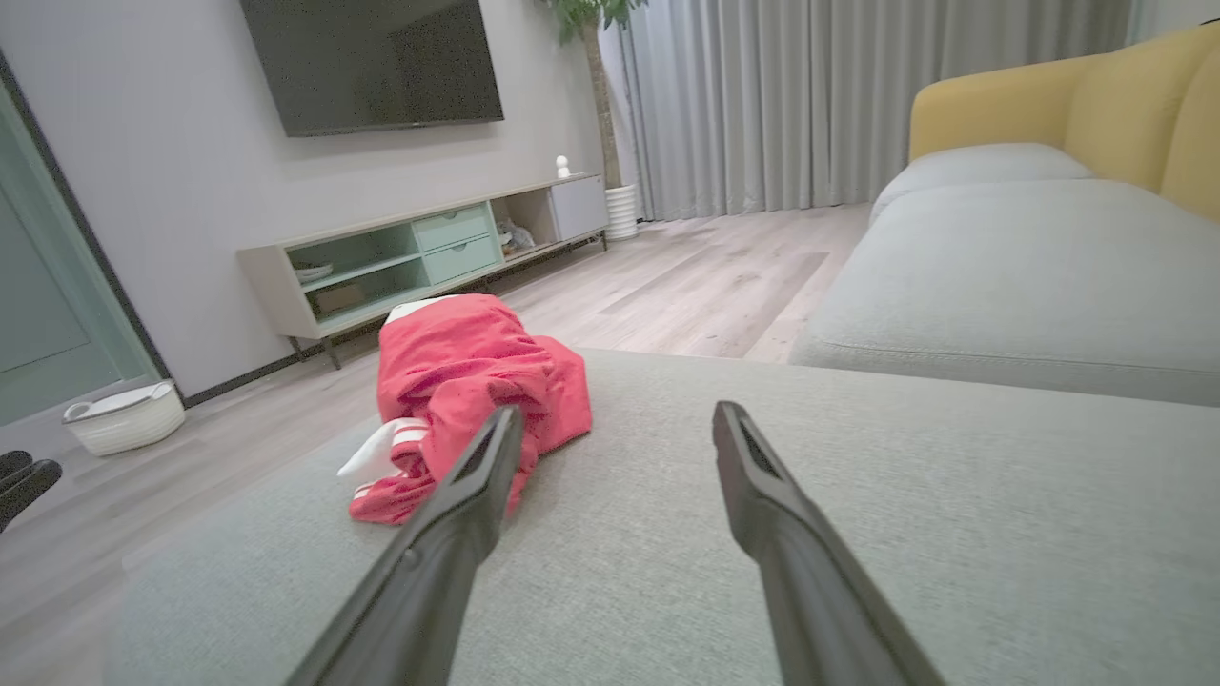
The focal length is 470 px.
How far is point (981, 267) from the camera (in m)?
0.599
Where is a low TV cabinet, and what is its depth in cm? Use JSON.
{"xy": [429, 252], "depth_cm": 215.2}
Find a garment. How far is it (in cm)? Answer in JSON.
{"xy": [466, 382], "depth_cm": 28.3}
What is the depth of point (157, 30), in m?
1.541
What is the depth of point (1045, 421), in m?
0.289
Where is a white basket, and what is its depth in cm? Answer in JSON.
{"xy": [124, 414], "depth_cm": 147.7}
